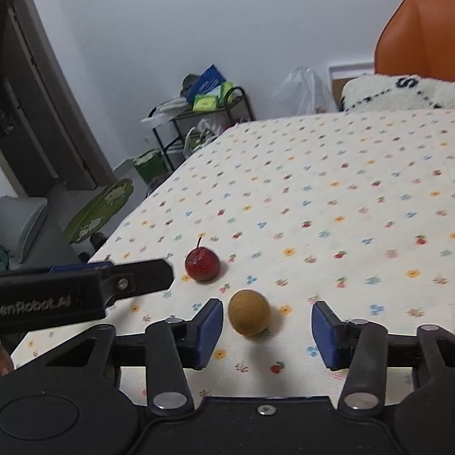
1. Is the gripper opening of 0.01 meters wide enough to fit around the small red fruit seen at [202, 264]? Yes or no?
no
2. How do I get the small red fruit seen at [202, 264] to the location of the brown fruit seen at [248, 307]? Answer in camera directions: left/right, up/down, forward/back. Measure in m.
right by 0.036 meters / down by 0.019 meters / back by 0.051 meters
